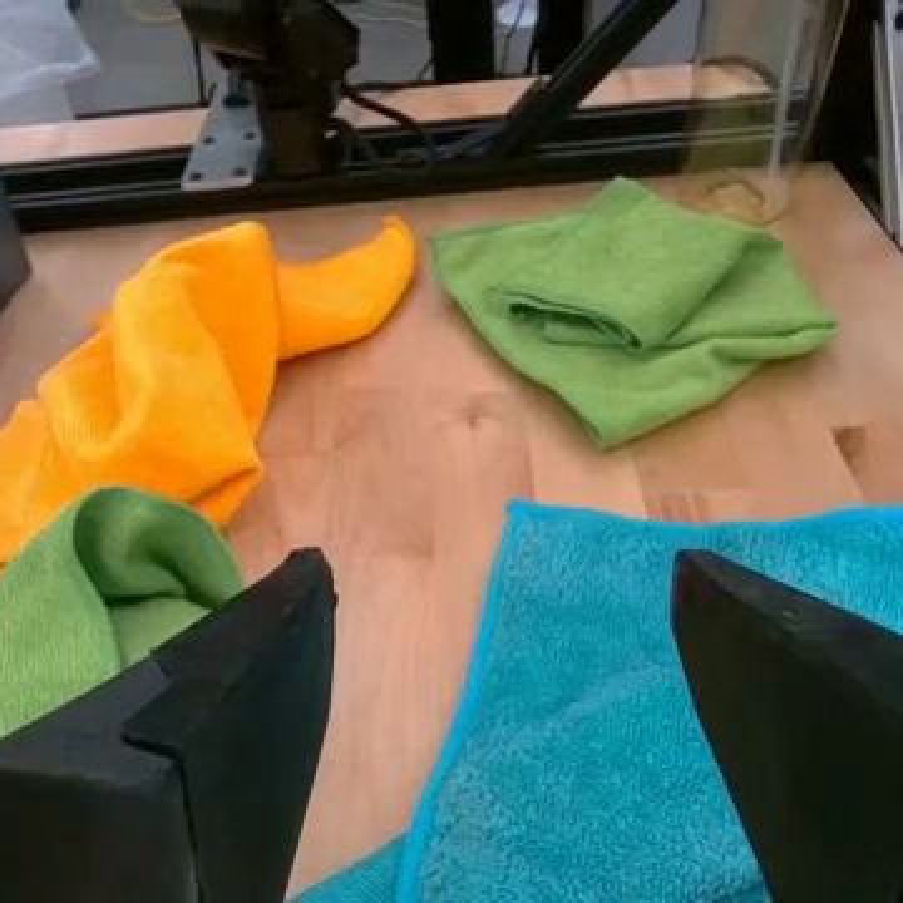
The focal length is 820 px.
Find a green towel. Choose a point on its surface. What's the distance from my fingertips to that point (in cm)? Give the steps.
Where the fingertips would meet: pixel (503, 602), depth ≈ 11.0 cm
Green towel: pixel (635, 299), depth ≈ 41.2 cm
Forward = object depth - fingertip depth = 41.2 - 11.0 = 30.2 cm
Right of the fingertips ≈ 9.5 cm
Down from the fingertips ≈ -10.0 cm
Straight-line distance = √(forward² + right² + down²) = √(30.2² + 9.5² + (-10.0)²) = 33.2 cm
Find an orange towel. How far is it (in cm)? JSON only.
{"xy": [139, 417], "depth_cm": 33.2}
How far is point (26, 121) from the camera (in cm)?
212.9
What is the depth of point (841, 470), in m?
0.36
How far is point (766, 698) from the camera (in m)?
0.08
